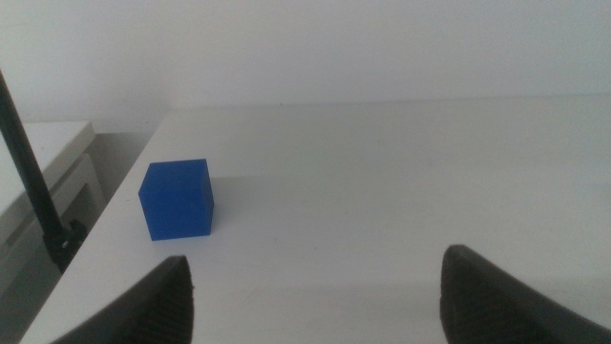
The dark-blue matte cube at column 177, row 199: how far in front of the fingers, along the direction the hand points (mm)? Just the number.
233
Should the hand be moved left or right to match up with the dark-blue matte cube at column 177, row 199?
left
